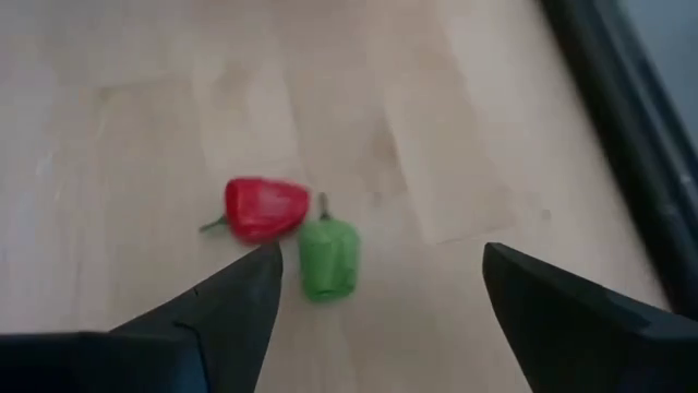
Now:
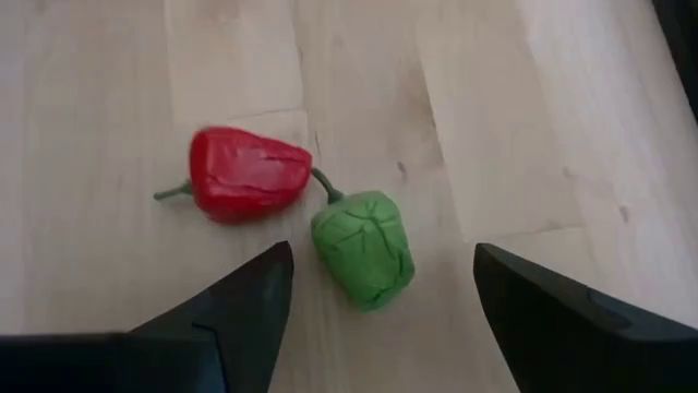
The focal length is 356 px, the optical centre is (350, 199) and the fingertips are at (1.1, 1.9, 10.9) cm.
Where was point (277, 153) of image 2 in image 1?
[286, 192]
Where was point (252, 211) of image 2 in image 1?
[269, 233]
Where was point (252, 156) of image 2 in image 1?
[269, 196]
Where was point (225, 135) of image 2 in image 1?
[249, 184]
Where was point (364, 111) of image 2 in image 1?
[344, 155]
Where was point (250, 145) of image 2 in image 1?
[267, 189]
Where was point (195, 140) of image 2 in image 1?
[228, 188]
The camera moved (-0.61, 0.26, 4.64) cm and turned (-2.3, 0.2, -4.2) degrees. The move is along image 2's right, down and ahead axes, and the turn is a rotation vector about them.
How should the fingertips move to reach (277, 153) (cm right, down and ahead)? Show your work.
Match in image 1: (286, 192)
Lens distortion: small
With the camera's turn undone = (286, 192) rotated by (2.3, -0.2, 4.2) degrees = (286, 173)
Parallax in y = 173 - 153 = 20 px
Pixels from centre = 173 - 199 = -26 px
Depth = (focal length * move down - pixels from centre * move ahead) / parallax = (356 * 0.26 - (-26) * 4.64) / 20 = (92.56 - (-120.64)) / 20 = 213.2 / 20 = 10.7 cm
Right of the camera = (x - centre x) * depth / focal length = (277 - 350) * 10.7 / 356 = -2.2 cm
Down from the camera = (y - centre y) * depth / focal length = (153 - 199) * 10.7 / 356 = -1.4 cm
Offset = (right, down, depth) - fingertips = (-2.2, -1.4, 10.7) - (1.1, 1.9, 10.9) = (-3.3, -3.3, -0.2) cm
Is that point where the fingertips would close? no
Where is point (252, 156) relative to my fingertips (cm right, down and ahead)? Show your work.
Match in image 1: (269, 196)
Lens distortion: small
With the camera's turn undone = (269, 196) rotated by (2.3, -0.2, 4.2) degrees = (269, 176)
Parallax in y = 176 - 156 = 20 px
Pixels from centre = 176 - 199 = -23 px
Depth = (focal length * move down - pixels from centre * move ahead) / parallax = (356 * 0.26 - (-23) * 4.64) / 20 = (92.56 - (-106.72)) / 20 = 199.28 / 20 = 10.0 cm
Right of the camera = (x - centre x) * depth / focal length = (252 - 350) * 10.0 / 356 = -2.8 cm
Down from the camera = (y - centre y) * depth / focal length = (156 - 199) * 10.0 / 356 = -1.2 cm
Offset = (right, down, depth) - fingertips = (-2.8, -1.2, 10.0) - (1.1, 1.9, 10.9) = (-3.9, -3.1, -0.9) cm
Is that point where the fingertips would close? no
